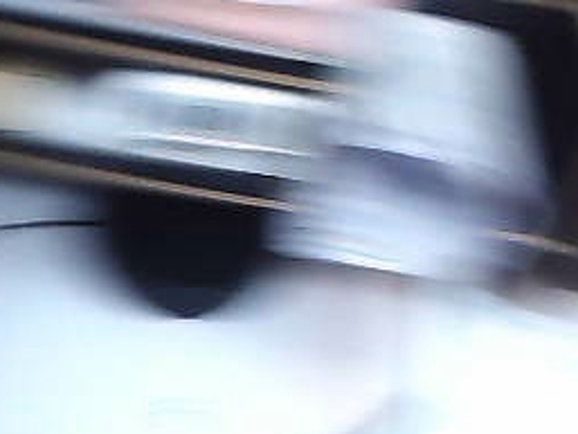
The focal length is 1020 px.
Seen from the camera, pixel x=516, y=338 lies at a depth of 48.6 centimetres.
Measured from the camera, pixel x=320, y=306 is 47.8 centimetres away.
Depth comparison of pixel x=340, y=354 and pixel x=48, y=432: the farther is pixel x=340, y=354.
Judging by eye, pixel x=246, y=351 is 44.7 centimetres from the camera.
The photo places pixel x=102, y=57 at a depth of 45.7 centimetres.
The estimated distance from pixel x=246, y=351 to pixel x=516, y=338 is 12.9 centimetres.
The estimated depth of pixel x=567, y=88 from the camera is 51.0 centimetres.
